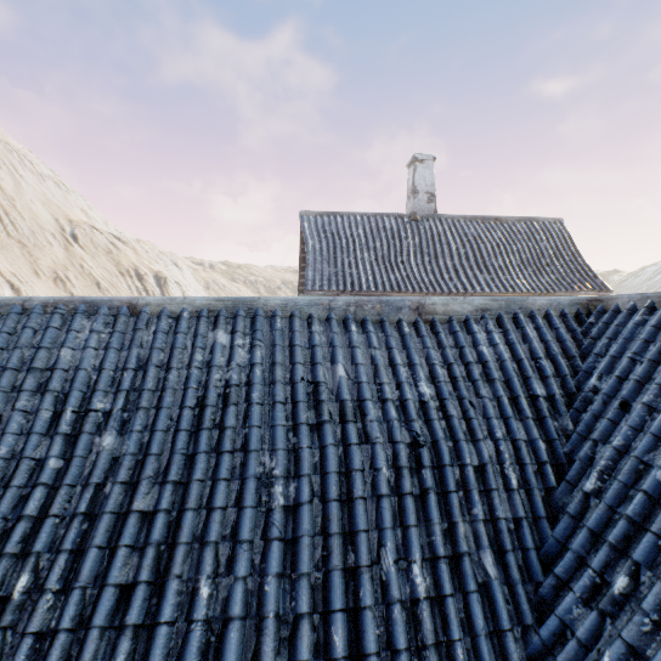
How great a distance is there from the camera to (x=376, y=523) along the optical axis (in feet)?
9.65

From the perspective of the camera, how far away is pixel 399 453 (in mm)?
3199

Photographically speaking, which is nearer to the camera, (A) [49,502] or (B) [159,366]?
(A) [49,502]

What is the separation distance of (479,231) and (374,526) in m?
13.4

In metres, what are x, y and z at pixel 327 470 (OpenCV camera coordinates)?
(-0.02, 1.09, 3.08)

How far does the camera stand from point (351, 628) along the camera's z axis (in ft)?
8.45

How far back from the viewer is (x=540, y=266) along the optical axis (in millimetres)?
13504

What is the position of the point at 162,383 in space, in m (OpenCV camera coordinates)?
(-1.47, 0.46, 3.43)

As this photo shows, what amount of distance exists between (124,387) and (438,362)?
284 centimetres

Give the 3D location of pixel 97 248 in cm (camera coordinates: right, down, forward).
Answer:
(-3957, -1403, 6572)

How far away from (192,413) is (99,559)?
1115 millimetres

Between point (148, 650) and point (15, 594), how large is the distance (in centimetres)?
92

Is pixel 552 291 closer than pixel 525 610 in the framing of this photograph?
No

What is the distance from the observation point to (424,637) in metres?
2.54

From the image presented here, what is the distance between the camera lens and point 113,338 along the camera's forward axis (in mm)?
3585

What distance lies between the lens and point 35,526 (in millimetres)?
2763

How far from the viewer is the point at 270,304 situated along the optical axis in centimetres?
396

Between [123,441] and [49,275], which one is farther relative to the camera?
[49,275]

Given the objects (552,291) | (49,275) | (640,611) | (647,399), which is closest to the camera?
(640,611)

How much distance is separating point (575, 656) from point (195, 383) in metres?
3.19

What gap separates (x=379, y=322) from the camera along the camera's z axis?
4069mm

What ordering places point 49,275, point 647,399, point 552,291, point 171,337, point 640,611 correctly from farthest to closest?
1. point 49,275
2. point 552,291
3. point 171,337
4. point 647,399
5. point 640,611

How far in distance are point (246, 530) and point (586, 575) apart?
7.54 ft
